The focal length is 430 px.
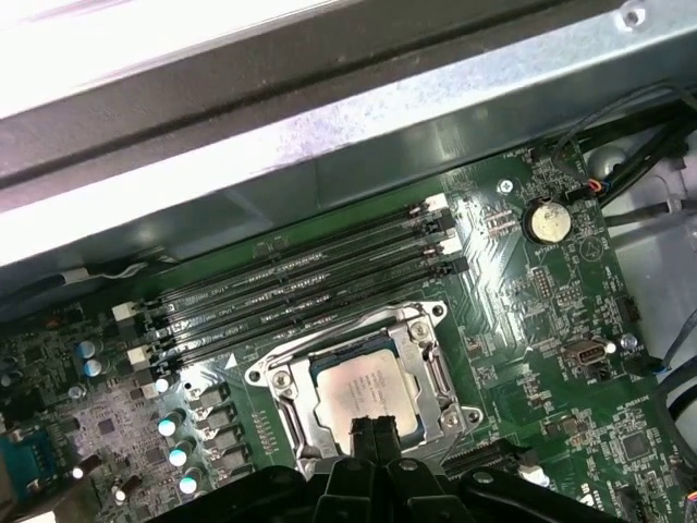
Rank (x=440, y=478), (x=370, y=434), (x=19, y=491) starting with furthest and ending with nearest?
(x=19, y=491) → (x=370, y=434) → (x=440, y=478)

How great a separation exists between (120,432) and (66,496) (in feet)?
0.102

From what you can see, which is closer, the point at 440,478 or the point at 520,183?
the point at 440,478

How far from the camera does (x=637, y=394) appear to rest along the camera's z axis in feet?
0.712

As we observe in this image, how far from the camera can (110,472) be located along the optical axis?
20.4 centimetres

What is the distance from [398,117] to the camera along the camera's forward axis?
0.200 feet

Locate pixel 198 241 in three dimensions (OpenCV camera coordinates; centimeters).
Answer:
(-6.0, -1.0, 17.4)

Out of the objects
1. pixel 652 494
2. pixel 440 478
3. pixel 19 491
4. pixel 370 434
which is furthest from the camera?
pixel 652 494

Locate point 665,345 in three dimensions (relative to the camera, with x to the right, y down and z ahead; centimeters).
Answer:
(17.2, 4.3, 23.0)

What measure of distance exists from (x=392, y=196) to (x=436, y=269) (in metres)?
0.041

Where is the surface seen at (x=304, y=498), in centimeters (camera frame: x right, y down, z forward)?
(-1.0, 5.5, 10.2)

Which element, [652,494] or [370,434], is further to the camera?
[652,494]

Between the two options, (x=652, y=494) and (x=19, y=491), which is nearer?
(x=19, y=491)

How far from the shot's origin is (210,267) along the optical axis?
20.5cm

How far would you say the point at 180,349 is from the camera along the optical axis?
204 mm

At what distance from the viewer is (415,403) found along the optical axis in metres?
0.204

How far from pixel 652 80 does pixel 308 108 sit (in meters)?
0.171

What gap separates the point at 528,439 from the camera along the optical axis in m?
0.214

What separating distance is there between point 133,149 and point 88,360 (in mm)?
180

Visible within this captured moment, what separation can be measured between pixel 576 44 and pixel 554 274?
0.172 m

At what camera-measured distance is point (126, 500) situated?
20.3 centimetres

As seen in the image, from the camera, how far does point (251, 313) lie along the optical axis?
0.676 feet
